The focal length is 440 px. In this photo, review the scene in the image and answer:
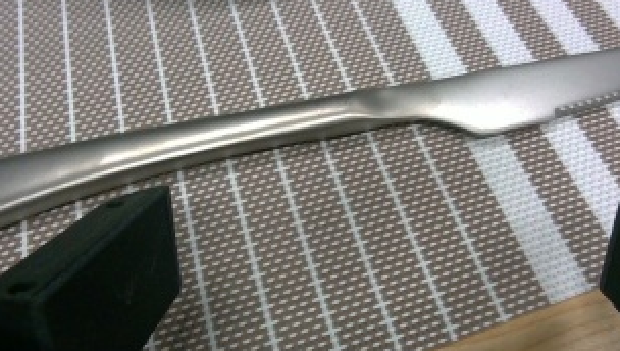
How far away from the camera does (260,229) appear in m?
0.112

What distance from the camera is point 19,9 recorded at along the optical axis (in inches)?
5.95

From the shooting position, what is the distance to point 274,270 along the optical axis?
0.350 ft

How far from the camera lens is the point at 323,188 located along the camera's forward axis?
116 millimetres

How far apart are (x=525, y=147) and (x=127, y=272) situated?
0.339ft

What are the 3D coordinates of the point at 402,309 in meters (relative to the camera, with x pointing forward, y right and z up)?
(0.101, 0.022, -0.031)

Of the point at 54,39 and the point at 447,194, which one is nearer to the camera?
the point at 447,194

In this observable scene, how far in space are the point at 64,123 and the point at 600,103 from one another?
0.505 feet

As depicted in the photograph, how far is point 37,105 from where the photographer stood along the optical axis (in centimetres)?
13.3

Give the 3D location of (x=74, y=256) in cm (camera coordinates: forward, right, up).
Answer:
(6.5, -3.3, -1.1)

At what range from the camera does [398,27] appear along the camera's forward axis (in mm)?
142

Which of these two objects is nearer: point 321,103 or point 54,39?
point 321,103

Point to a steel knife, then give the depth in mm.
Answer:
(325, 133), 121 mm

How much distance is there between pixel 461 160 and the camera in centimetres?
11.8

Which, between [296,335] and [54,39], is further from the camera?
[54,39]

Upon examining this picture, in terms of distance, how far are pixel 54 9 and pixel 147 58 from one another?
0.039 m

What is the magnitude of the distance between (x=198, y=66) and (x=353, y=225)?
0.225 ft

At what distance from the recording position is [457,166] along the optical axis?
0.386 feet
